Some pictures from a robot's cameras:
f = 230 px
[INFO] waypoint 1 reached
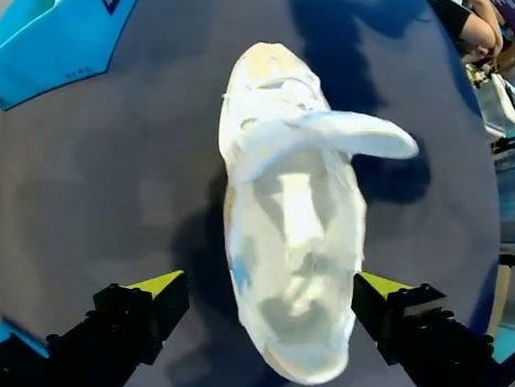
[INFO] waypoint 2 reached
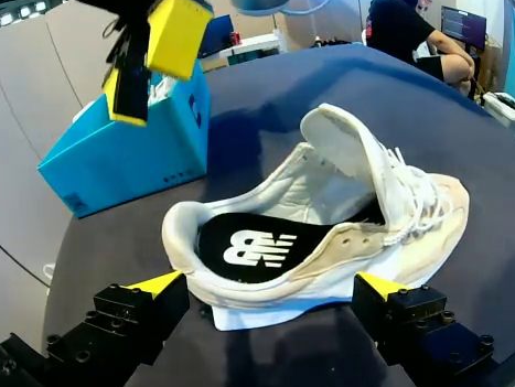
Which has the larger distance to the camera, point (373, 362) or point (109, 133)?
Point (109, 133)
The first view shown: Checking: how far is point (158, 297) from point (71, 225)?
23.2 cm
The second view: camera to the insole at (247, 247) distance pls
17.4 cm
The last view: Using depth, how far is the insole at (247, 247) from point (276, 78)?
56.6 cm
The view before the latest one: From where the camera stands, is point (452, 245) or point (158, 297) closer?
Point (158, 297)
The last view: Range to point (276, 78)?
60.3 cm
